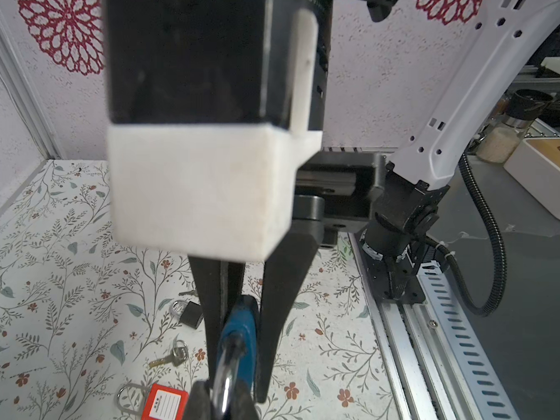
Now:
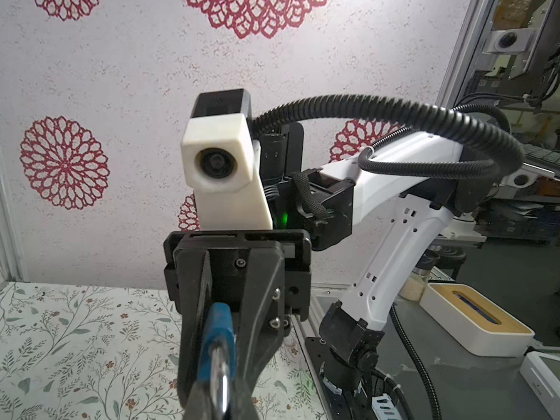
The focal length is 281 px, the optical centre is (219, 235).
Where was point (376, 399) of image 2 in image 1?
[422, 266]
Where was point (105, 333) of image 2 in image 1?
hidden
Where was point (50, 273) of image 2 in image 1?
[84, 150]
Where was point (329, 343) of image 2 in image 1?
[375, 211]
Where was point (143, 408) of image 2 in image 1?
[177, 267]
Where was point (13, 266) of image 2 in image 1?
[49, 144]
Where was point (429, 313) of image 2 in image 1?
[514, 177]
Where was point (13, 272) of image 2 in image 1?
[50, 151]
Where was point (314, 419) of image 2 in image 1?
[347, 281]
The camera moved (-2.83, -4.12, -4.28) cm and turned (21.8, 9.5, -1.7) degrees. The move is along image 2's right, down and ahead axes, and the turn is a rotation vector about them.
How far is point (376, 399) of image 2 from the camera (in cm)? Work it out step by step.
Same point in image 1: (422, 266)
Lens distortion: small, but non-square pixels can throw off triangulation
Estimated depth: about 49.4 cm
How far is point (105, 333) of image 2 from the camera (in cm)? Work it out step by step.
Same point in image 1: hidden, so can't triangulate
Estimated depth: about 58.5 cm
